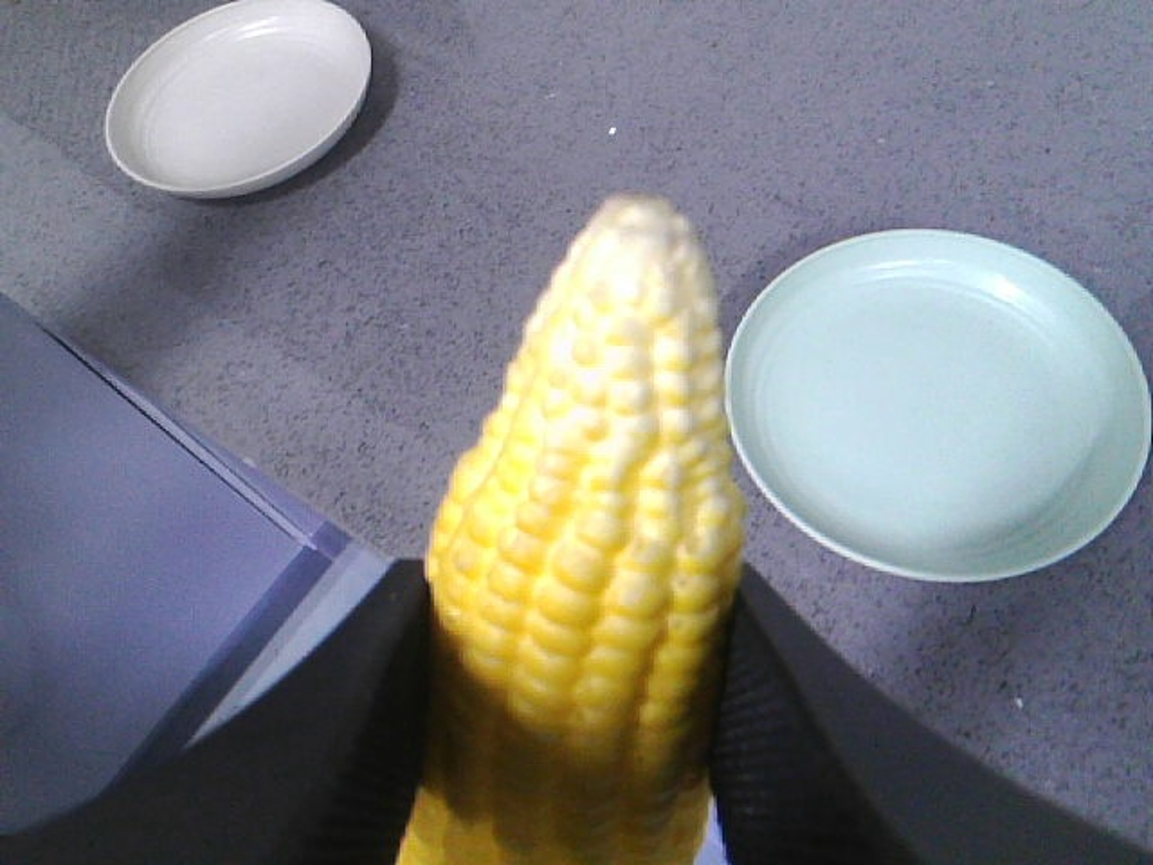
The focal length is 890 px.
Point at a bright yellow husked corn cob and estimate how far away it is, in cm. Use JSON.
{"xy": [586, 548], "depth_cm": 9.8}
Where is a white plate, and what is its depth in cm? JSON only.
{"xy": [939, 400], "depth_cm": 45.8}
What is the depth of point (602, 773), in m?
0.105
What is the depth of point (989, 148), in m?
0.542
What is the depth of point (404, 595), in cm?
10.2
